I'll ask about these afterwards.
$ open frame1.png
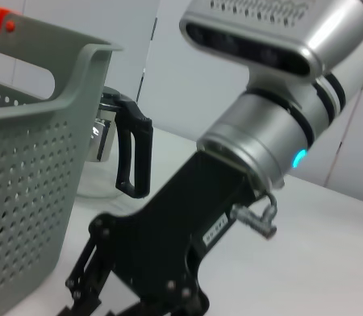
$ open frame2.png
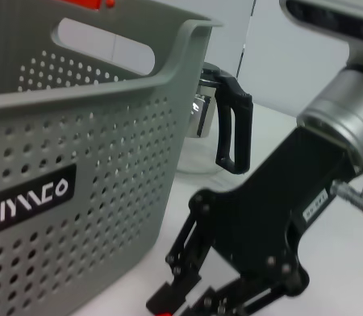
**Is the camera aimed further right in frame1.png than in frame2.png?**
Yes.

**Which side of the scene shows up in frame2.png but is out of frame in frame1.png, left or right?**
Left.

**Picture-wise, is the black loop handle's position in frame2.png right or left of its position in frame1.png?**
Right.

